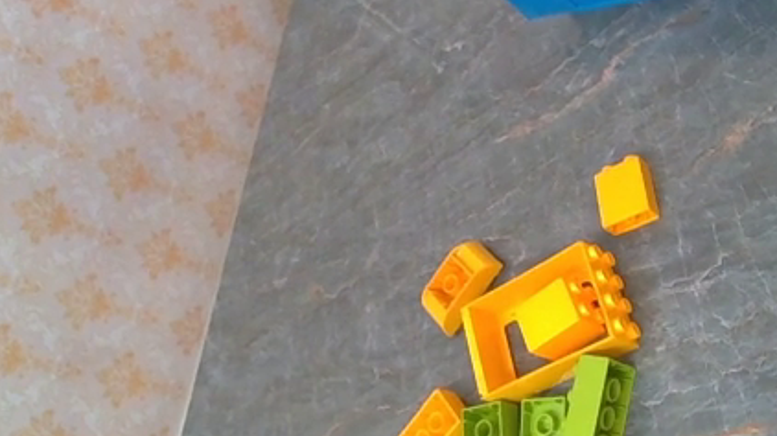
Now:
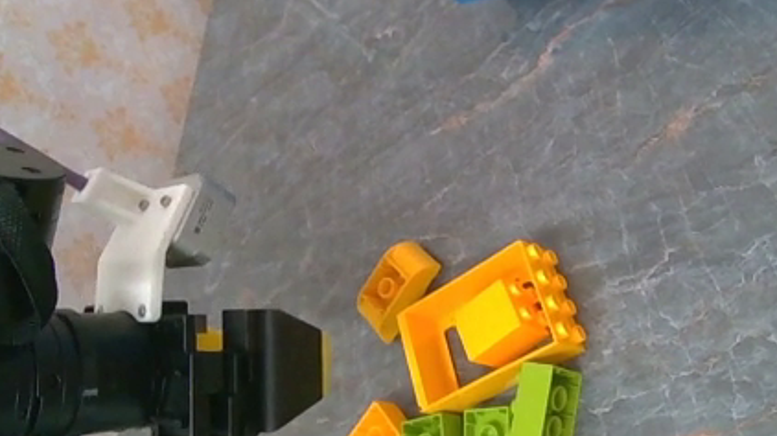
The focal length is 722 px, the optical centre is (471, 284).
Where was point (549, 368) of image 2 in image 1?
[605, 361]
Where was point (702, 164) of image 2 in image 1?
[757, 175]
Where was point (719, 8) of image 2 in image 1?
out of view
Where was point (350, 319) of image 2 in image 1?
[414, 313]
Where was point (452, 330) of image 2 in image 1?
[512, 324]
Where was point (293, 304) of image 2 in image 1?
[359, 298]
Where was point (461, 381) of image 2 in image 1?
[519, 372]
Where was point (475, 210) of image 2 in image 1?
[537, 214]
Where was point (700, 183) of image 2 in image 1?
[754, 192]
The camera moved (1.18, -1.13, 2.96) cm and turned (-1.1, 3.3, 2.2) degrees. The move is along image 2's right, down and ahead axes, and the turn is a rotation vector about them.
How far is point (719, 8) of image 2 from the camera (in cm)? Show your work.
Same point in image 1: out of view, so can't triangulate
Depth by eye ≈ 39.4 cm
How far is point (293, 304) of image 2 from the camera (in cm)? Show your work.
Same point in image 1: (359, 298)
Lens distortion: small
Corrected for the turn = (359, 298) rotated by (1.1, -3.3, -2.2) degrees = (316, 289)
Parallax in x = 316 - 293 = 23 px
Pixels from centre = 316 - 471 = -155 px
Depth = (focal length · move right - pixels from centre · move ahead) / parallax = (722 · 1.18 - (-155) · 2.96) / 23 = (851.96 - (-458.8)) / 23 = 1310.76 / 23 = 57.0 cm
